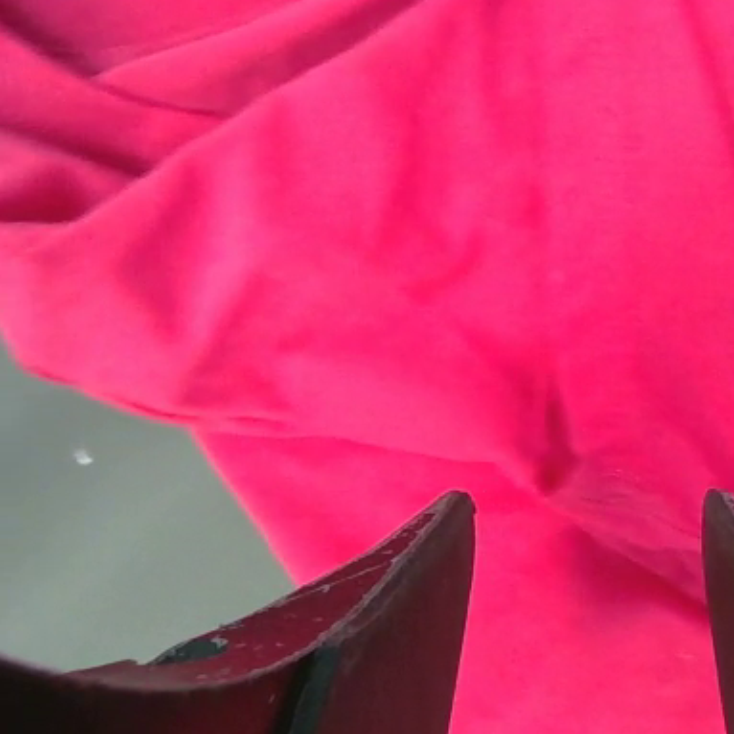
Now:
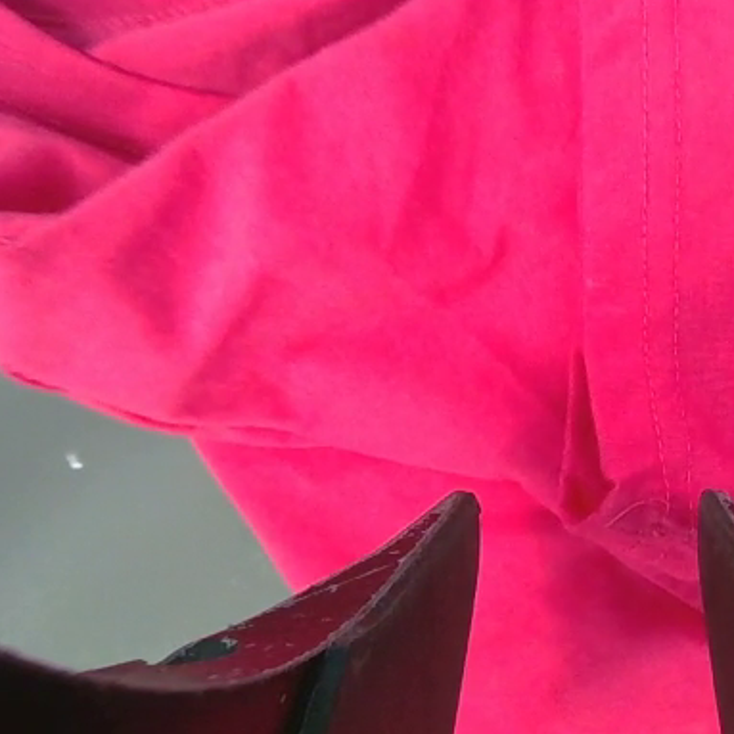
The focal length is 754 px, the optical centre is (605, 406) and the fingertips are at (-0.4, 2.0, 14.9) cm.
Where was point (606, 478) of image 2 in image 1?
[575, 456]
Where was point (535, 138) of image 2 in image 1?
[503, 147]
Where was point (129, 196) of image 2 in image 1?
[132, 206]
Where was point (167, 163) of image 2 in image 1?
[167, 176]
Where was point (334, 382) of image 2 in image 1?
[323, 374]
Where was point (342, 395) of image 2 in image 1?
[330, 386]
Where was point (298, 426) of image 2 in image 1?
[290, 416]
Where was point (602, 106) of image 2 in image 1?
[564, 116]
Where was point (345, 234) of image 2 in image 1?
[331, 238]
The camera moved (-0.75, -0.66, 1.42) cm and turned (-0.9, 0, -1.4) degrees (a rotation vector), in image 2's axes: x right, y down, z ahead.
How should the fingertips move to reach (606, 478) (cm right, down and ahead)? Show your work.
Same point in image 1: (575, 456)
Lens distortion: small
Without the rotation = (575, 456) rotated by (0.9, 0, 1.4) degrees = (574, 443)
Shift in y = 443 - 478 = -35 px
Pixels from centre = 443 - 406 = 37 px
Depth = (focal length · move down - pixels from centre · move ahead) / shift = (754 · (-0.66) - 37 · 1.42) / (-35) = (-497.64 - 52.54) / (-35) = -550.18 / (-35) = 15.7 cm
Right of the camera = (x - centre x) · depth / focal length = (606 - 605) · 15.7 / 754 = 0.0 cm
Down from the camera = (y - centre y) · depth / focal length = (478 - 406) · 15.7 / 754 = 1.5 cm
Offset = (right, down, depth) - fingertips = (0.0, 1.5, 15.7) - (-0.4, 2.0, 14.9) = (0.4, -0.5, 0.8) cm
Is that point where the fingertips would close? maybe
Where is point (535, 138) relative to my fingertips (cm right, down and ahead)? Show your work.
Same point in image 1: (503, 147)
Lens distortion: small
Without the rotation = (503, 147) rotated by (0.9, 0, 1.4) degrees = (509, 131)
Shift in x = 509 - 535 = -26 px
Pixels from centre = 509 - 605 = -96 px
Depth = (focal length · move right - pixels from centre · move ahead) / shift = (754 · (-0.75) - (-96) · 1.42) / (-26) = (-565.5 - (-136.32)) / (-26) = -429.18 / (-26) = 16.5 cm
Right of the camera = (x - centre x) · depth / focal length = (535 - 605) · 16.5 / 754 = -1.5 cm
Down from the camera = (y - centre y) · depth / focal length = (138 - 406) · 16.5 / 754 = -5.9 cm
Offset = (right, down, depth) - fingertips = (-1.5, -5.9, 16.5) - (-0.4, 2.0, 14.9) = (-1.1, -7.9, 1.6) cm
Is that point where the fingertips would close? no
